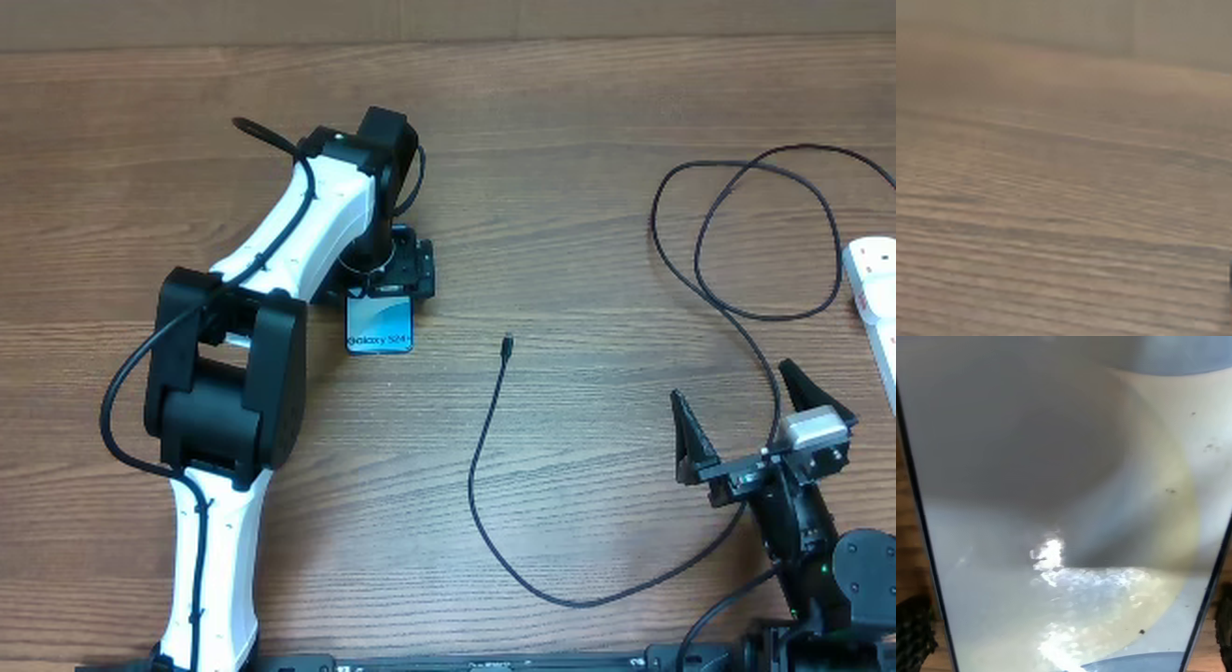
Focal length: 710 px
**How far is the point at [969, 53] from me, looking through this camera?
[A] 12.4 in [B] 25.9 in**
B

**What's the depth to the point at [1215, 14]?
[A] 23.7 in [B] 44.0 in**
A

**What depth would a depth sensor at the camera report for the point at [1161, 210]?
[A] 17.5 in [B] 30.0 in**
A

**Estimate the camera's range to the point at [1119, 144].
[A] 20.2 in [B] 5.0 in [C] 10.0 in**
A

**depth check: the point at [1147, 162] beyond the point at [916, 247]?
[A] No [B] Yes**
B

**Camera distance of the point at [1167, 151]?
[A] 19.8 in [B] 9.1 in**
A

